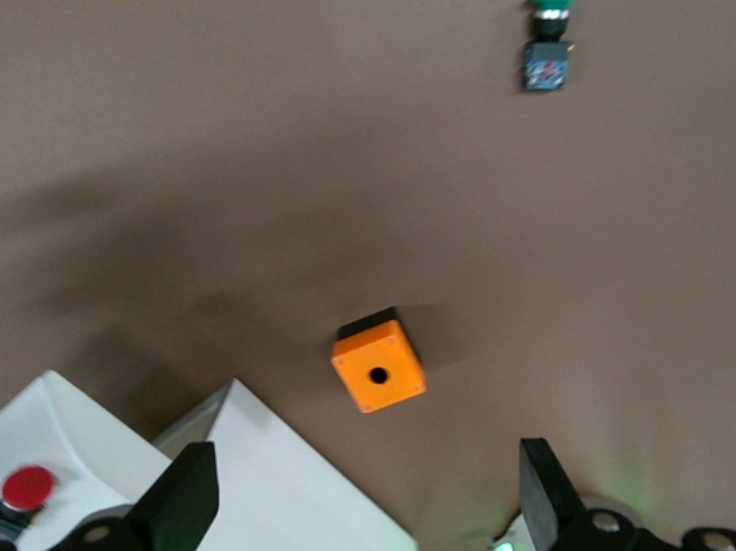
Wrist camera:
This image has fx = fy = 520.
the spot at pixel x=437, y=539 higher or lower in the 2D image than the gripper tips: Lower.
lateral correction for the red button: 31.6 cm left.
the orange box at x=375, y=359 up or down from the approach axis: Down.
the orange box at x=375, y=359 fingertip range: 37.0 cm.
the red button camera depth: 44.5 cm.
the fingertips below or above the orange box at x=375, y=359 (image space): Below.
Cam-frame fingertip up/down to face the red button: Down.
